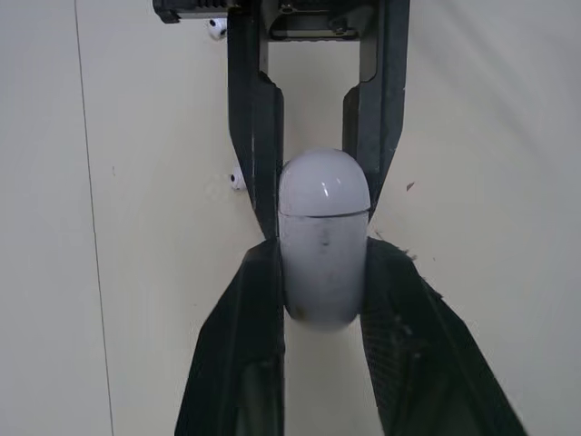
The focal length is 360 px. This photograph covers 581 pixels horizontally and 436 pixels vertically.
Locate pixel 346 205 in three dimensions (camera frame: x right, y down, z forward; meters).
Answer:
(0.012, -0.003, 0.076)

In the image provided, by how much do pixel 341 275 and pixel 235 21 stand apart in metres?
0.078

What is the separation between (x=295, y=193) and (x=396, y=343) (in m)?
0.037

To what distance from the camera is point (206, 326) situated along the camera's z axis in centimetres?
6.7

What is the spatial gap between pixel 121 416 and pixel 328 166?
0.211m

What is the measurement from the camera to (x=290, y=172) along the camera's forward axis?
82 millimetres

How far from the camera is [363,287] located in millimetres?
82

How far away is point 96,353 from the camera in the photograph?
0.223 m

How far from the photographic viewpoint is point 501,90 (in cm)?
20.4

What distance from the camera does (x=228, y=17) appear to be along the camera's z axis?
100 mm

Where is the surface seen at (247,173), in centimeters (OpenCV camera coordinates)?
(-1.3, -1.4, 10.2)

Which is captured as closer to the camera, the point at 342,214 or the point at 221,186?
the point at 342,214

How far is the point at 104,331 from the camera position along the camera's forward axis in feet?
0.745

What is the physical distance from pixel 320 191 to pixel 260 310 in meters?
0.028

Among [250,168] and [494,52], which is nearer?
[250,168]

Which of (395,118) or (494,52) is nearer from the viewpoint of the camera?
(395,118)

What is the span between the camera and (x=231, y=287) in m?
0.071

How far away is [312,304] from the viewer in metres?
0.079

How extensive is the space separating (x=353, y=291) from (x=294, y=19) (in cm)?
8.8

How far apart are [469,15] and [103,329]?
1.044 feet

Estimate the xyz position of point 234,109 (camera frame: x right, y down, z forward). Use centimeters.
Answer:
(-1.7, -3.2, 10.1)
